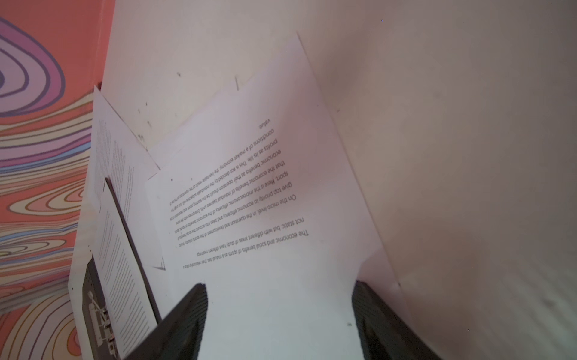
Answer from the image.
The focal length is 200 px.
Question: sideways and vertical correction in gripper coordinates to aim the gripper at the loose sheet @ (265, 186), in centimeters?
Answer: Move the gripper 0.7cm left and 2.7cm up.

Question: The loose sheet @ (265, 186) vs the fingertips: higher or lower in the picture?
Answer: In the picture, the loose sheet @ (265, 186) appears higher than the fingertips.

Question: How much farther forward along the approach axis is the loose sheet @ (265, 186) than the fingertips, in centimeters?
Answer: That'd be 5.0cm.

